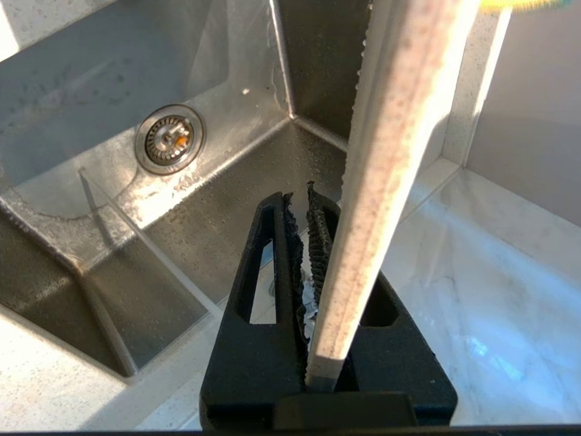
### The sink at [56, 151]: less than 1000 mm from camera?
yep

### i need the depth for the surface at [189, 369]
The camera is 57.1 cm from the surface at [189, 369].

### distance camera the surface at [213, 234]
Estimated at 62.7 cm.

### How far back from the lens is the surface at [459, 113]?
About 74.0 cm from the camera.

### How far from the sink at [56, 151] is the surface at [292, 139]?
Roughly 40.2 cm in a straight line.

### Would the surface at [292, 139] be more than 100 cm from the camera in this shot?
nope

